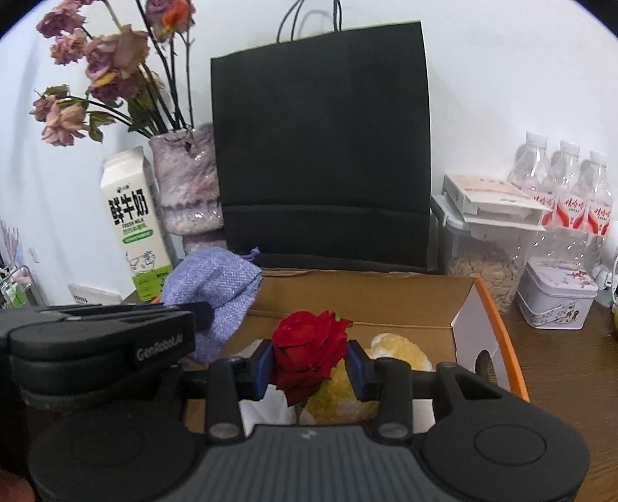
Query: Quick check: how far is the surface at x=267, y=210 from the surface at x=63, y=264?
Result: Just about 1013 mm.
Query: How far does the camera sit from the surface at x=106, y=258?
Result: It's about 676 mm away.
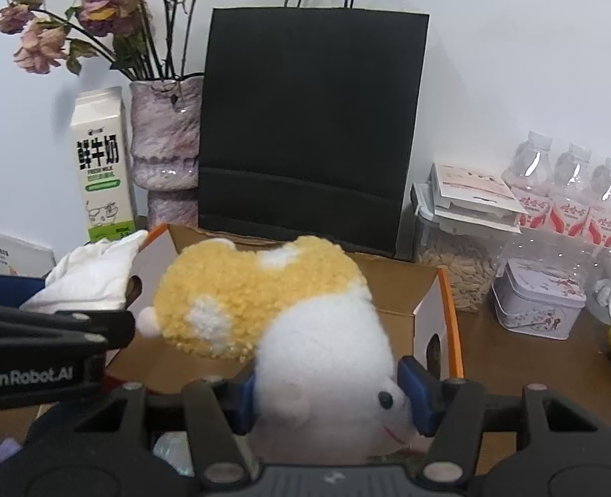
Query: Quick check: how far is the surface at x=200, y=226 from the surface at x=232, y=123?
Result: Just about 144 mm.
Query: How far does the camera sit from the surface at x=365, y=183?
Result: It's about 391 mm away.
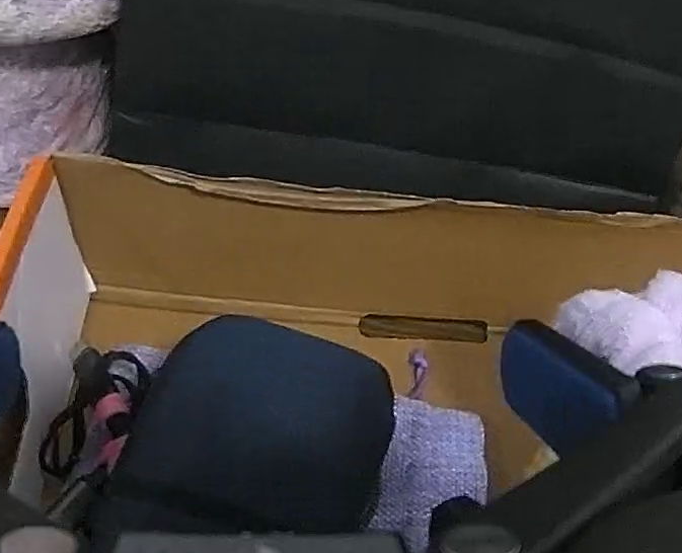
Query: Quick check: how far is the surface at x=1, y=217 from the surface at x=272, y=478?
Result: Just about 210 mm.
Query: How far does the camera sit from the surface at x=312, y=349?
Result: It's about 233 mm away.
